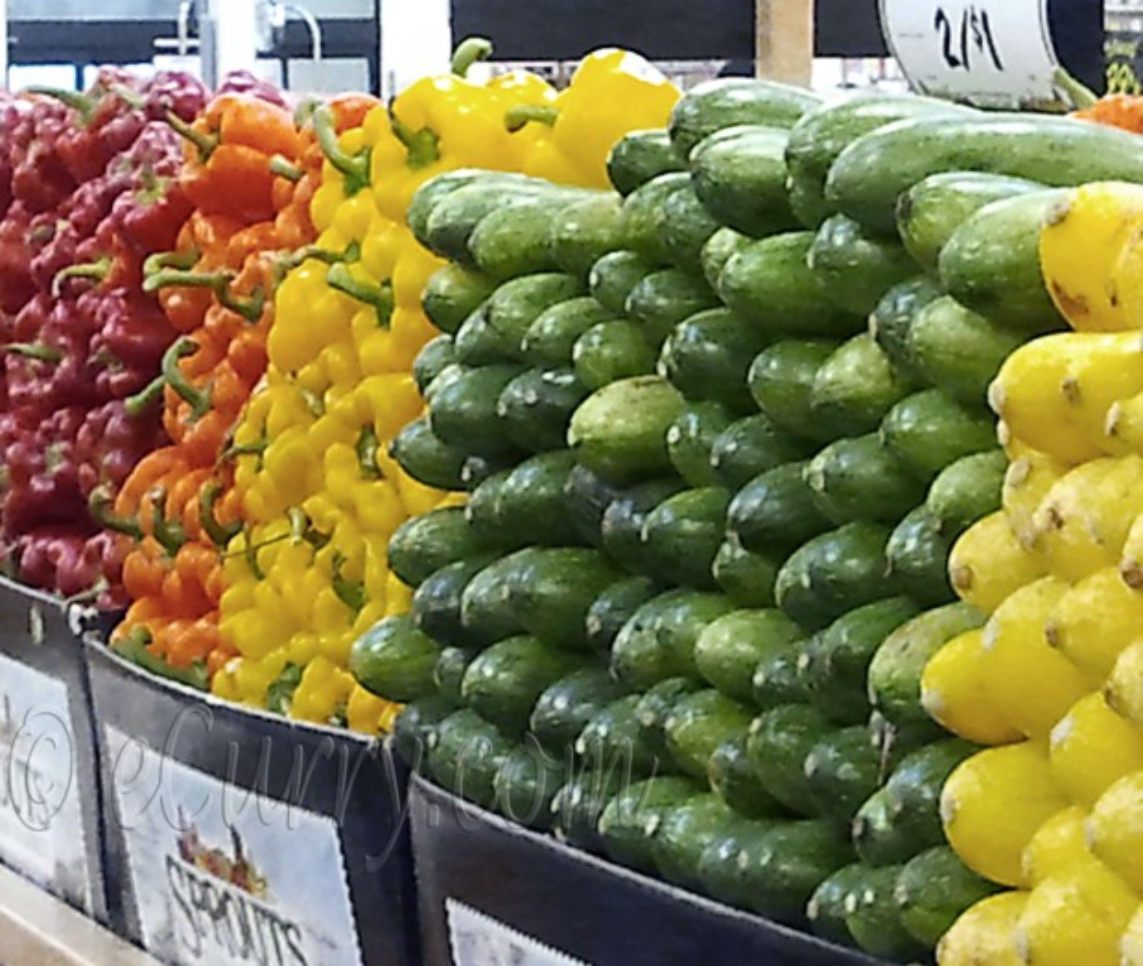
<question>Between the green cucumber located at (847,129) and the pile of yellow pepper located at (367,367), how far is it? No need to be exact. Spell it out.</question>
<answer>fifty-eight centimetres</answer>
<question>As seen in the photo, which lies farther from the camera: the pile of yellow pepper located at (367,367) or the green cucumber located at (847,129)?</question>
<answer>the pile of yellow pepper</answer>
